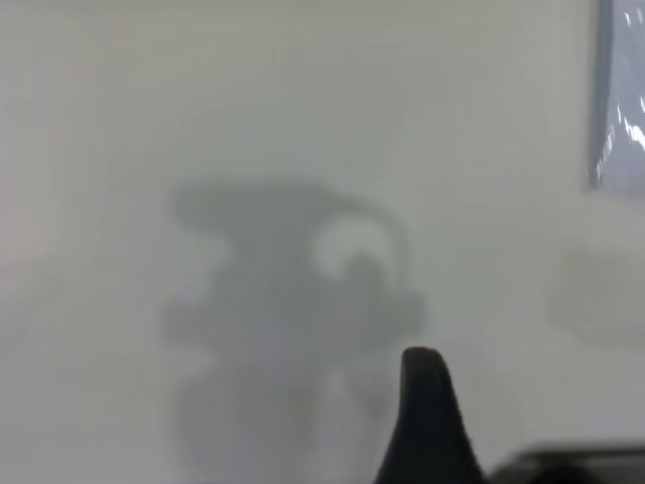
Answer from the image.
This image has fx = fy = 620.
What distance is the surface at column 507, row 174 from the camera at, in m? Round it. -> 0.39 m
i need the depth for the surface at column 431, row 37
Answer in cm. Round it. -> 39 cm
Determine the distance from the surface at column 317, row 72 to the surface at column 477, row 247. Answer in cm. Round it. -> 15 cm
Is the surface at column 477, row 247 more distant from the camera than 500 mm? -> no
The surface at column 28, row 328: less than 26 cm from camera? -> no
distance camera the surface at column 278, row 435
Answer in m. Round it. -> 0.38 m
